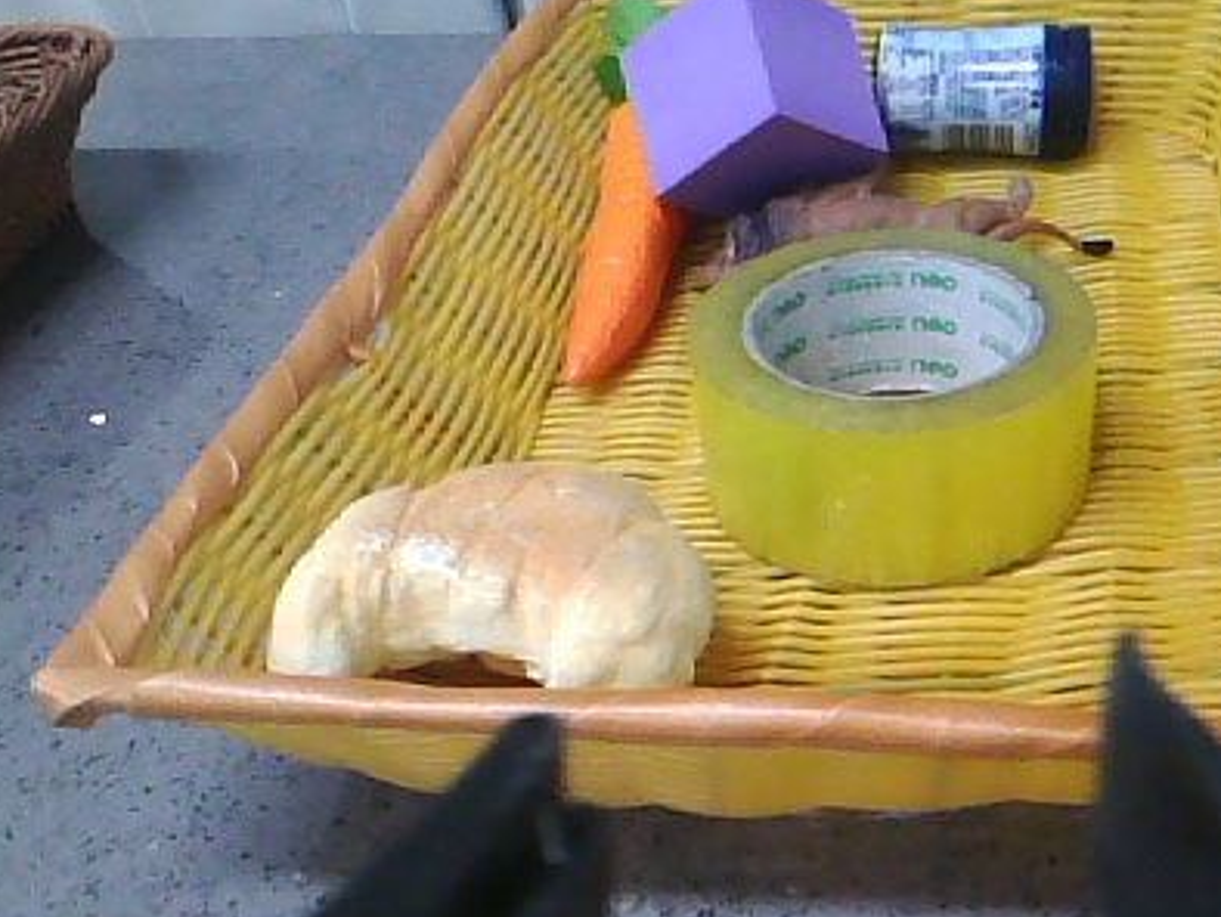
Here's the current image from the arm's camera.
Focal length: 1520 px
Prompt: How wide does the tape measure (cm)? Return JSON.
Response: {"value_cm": 10.2}

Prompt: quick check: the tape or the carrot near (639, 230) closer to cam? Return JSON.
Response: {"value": "tape"}

